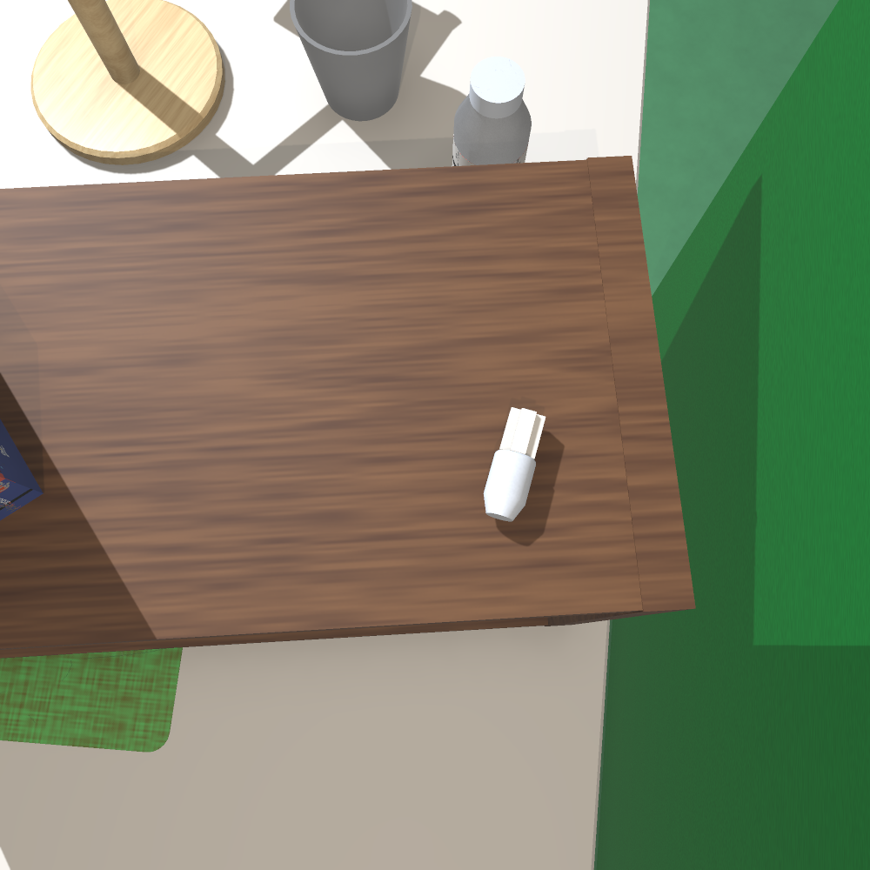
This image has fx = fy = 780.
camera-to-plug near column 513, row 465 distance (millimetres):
247
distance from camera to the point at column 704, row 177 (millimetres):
1462
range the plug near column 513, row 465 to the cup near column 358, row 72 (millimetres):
356
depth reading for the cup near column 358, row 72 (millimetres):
498
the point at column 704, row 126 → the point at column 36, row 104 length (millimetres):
1286
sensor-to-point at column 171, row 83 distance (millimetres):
549
